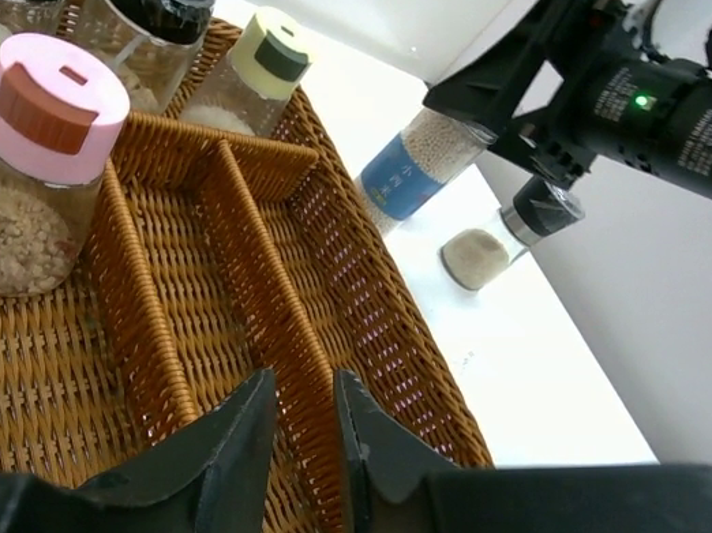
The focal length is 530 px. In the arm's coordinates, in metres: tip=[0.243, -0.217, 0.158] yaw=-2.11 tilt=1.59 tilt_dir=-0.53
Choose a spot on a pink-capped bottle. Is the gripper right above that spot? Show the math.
Pink-capped bottle: at (18, 192)
Where the gripper would land: (123, 525)
Offset right in the picture ≈ -0.092 m
Offset up in the picture ≈ 0.093 m
Picture right, in the arm's axes = (cos(yaw), sin(yaw)) = (cos(-2.11), sin(-2.11)) = (-0.513, -0.858)
Picture up, in the arm's axes = (-sin(yaw), cos(yaw)) = (0.858, -0.513)
Move = offset right × picture right + offset up × picture up = -0.092 × (-0.513, -0.858) + 0.093 × (0.858, -0.513) = (0.127, 0.031) m
Target = tip + move = (0.243, -0.217) + (0.127, 0.031) = (0.370, -0.186) m
Distance to move = √(0.127² + 0.031²) = 0.131 m
Lined up (within 0.02 m)? 0.131 ≥ 0.02, so no
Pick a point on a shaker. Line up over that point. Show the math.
Shaker: at (244, 93)
Where the gripper would land: (123, 525)
Offset right in the picture ≈ -0.013 m (measured in the arm's xy plane; from this camera angle, the point appears right of the landing spot)
Offset up in the picture ≈ 0.251 m
Picture right, in the arm's axes = (cos(yaw), sin(yaw)) = (cos(-2.11), sin(-2.11)) = (-0.513, -0.858)
Picture up, in the arm's axes = (-sin(yaw), cos(yaw)) = (0.858, -0.513)
Move = offset right × picture right + offset up × picture up = -0.013 × (-0.513, -0.858) + 0.251 × (0.858, -0.513) = (0.222, -0.118) m
Target = tip + move = (0.243, -0.217) + (0.222, -0.118) = (0.465, -0.335) m
Distance to move = √(0.222² + (-0.118)²) = 0.251 m
Lined up before moving (within 0.02 m)? 0.251 ≥ 0.02, so no
